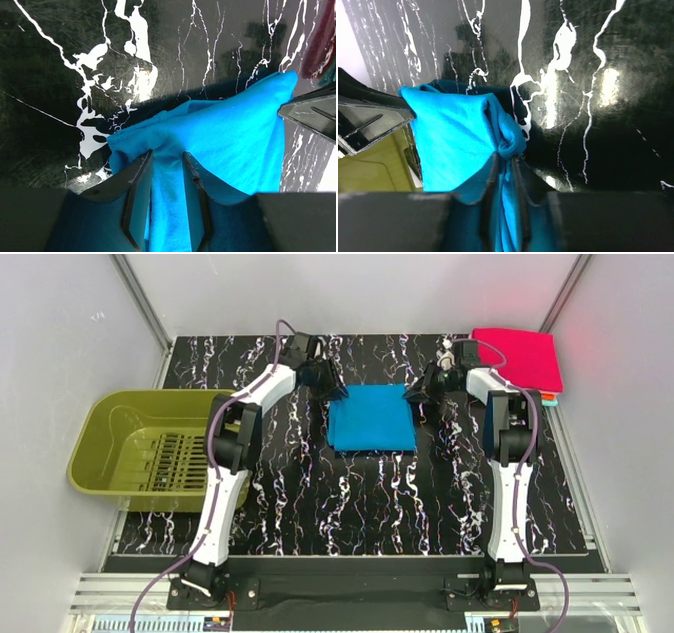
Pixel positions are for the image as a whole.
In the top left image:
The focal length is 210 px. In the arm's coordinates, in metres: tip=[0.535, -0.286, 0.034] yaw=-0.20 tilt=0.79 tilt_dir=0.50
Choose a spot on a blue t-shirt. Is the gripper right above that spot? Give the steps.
Blue t-shirt: at (226, 142)
Where the gripper would land: (166, 154)
Error right in the picture ≈ 0.060 m
Error up in the picture ≈ -0.005 m (as if seen from straight overhead; perspective puts the point's pixel above the landing spot)
Picture right, in the arm's axes = (cos(yaw), sin(yaw)) = (cos(-0.20), sin(-0.20)) = (0.980, -0.199)
Picture up, in the arm's axes = (-sin(yaw), cos(yaw)) = (0.199, 0.980)
Move = error right × picture right + error up × picture up = 0.060 × (0.980, -0.199) + (-0.005) × (0.199, 0.980) = (0.058, -0.017) m
Goal = tip + move = (0.535, -0.286) + (0.058, -0.017) = (0.593, -0.303) m
Distance to move = √(0.058² + (-0.017)²) = 0.060 m
Lined up (within 0.02 m)? 0.060 ≥ 0.02, so no
